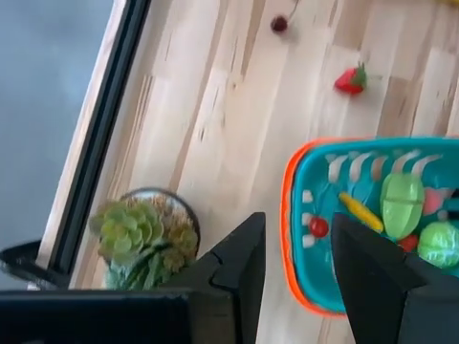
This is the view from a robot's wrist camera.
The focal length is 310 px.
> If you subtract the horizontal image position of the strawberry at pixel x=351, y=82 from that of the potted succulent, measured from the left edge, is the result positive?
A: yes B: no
B
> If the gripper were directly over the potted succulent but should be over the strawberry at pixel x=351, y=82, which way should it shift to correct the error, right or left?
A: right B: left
A
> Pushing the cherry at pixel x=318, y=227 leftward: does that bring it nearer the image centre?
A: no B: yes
B
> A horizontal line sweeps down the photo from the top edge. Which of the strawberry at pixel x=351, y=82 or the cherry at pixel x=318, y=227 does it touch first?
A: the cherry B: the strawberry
B
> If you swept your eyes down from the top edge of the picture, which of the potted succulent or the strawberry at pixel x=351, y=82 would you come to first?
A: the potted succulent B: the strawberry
B
